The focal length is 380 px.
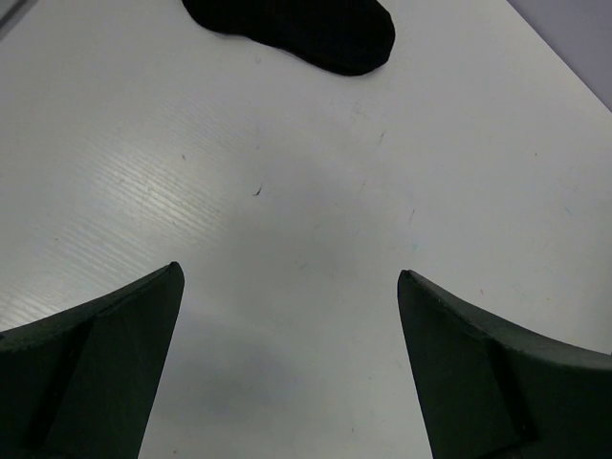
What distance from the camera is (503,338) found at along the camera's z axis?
0.081 meters

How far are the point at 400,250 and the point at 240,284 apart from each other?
0.168 meters

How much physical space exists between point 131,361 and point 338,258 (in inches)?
10.54

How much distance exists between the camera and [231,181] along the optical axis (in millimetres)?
329

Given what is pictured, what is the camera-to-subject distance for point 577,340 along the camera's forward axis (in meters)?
0.472

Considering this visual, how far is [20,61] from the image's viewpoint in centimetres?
27.9

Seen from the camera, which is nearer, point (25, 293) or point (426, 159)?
point (25, 293)

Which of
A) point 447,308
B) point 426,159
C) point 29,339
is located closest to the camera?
point 29,339

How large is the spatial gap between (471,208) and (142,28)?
0.373 m

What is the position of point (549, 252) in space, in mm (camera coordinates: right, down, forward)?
(305, 26, 462)

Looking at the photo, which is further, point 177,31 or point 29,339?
point 177,31

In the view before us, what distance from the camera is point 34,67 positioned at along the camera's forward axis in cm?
28.2

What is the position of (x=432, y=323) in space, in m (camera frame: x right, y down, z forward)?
(0.038, 0.027, 0.110)

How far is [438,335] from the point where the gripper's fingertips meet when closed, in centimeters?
6.3

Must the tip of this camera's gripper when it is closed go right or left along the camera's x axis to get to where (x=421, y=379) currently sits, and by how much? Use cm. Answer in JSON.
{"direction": "right", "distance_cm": 4.4}

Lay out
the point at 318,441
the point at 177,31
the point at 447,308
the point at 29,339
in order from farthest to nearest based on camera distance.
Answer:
the point at 318,441
the point at 177,31
the point at 447,308
the point at 29,339

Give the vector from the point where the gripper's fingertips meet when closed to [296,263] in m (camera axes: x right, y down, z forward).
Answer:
(-0.001, 0.011, 0.197)

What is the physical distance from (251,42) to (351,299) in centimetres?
25.9

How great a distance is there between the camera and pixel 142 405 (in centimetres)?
11.5

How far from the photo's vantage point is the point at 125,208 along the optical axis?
298mm

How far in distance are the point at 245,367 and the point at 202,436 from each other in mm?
64

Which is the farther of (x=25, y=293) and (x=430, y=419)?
(x=25, y=293)

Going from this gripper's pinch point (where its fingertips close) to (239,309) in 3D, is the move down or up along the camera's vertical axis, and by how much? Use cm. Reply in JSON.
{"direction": "down", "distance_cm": 5.0}

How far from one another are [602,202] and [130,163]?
0.584 meters

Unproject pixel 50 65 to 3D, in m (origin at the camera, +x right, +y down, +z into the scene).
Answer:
(-0.196, -0.128, 0.285)

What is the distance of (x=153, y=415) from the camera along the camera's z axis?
296mm

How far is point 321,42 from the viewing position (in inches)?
14.20
